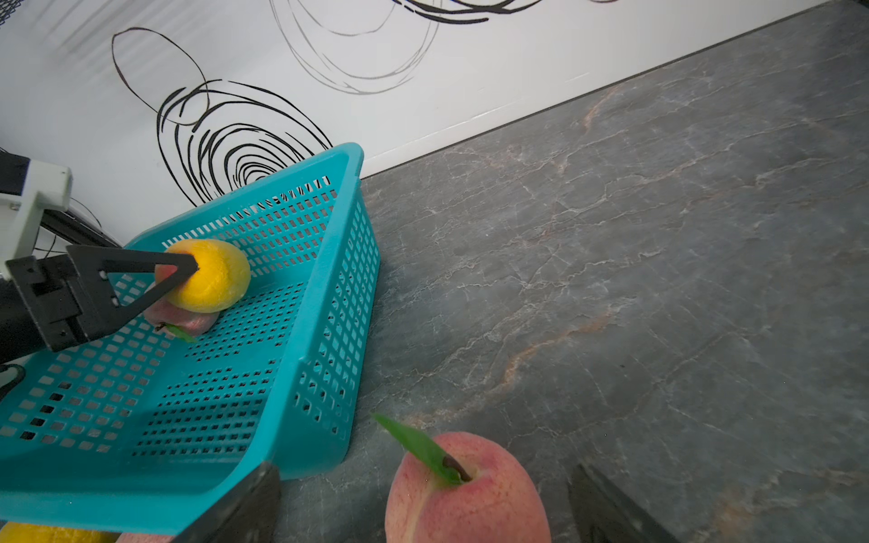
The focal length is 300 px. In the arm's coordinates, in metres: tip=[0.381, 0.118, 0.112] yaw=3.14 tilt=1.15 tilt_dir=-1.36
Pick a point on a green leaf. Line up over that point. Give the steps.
Green leaf: pixel (173, 329)
Where the gripper would land: (481, 464)
Offset right in the picture ≈ -0.346 m
Offset up in the picture ≈ 0.136 m
Picture right, in the arm's axes = (cos(yaw), sin(yaw)) = (cos(3.14), sin(3.14)) = (-1.000, 0.002)
Picture up, in the arm's axes = (-sin(yaw), cos(yaw)) = (-0.002, -1.000)
Move = offset right · picture right + offset up · picture up = -0.346 · (-1.000, 0.002) + 0.136 · (-0.002, -1.000) = (0.346, -0.137) m
Target = tip + move = (0.381, 0.118) + (0.346, -0.137) = (0.727, -0.019) m
Length of the move = √(0.346² + (-0.137)²) = 0.372 m
Already lined up (within 0.02 m)? 0.372 ≥ 0.02, so no
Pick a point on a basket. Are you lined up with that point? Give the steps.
Basket: pixel (140, 419)
Where the gripper would land: (481, 464)
Offset right in the picture ≈ -0.389 m
Offset up in the picture ≈ 0.056 m
Picture right, in the arm's axes = (cos(yaw), sin(yaw)) = (cos(3.14), sin(3.14)) = (-1.000, 0.002)
Picture up, in the arm's axes = (-sin(yaw), cos(yaw)) = (-0.002, -1.000)
Move = offset right · picture right + offset up · picture up = -0.389 · (-1.000, 0.002) + 0.056 · (-0.002, -1.000) = (0.389, -0.057) m
Target = tip + move = (0.381, 0.118) + (0.389, -0.057) = (0.770, 0.061) m
Length of the move = √(0.389² + (-0.057)²) = 0.393 m
Lined up (within 0.02 m)? 0.393 ≥ 0.02, so no
